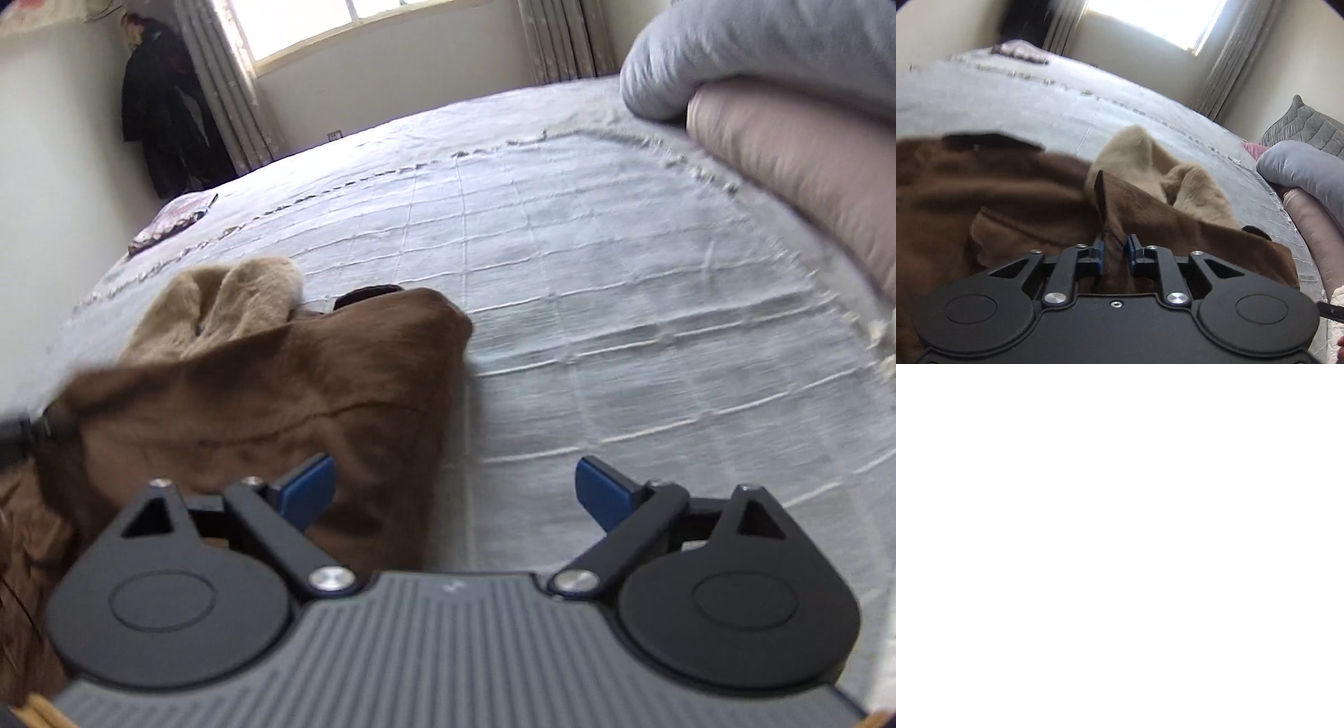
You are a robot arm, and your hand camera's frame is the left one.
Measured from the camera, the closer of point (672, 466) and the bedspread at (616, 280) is point (672, 466).
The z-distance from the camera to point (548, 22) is 158.0 cm.
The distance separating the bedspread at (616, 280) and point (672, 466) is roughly 17.9 cm.
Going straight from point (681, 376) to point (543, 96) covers 106.2 cm.
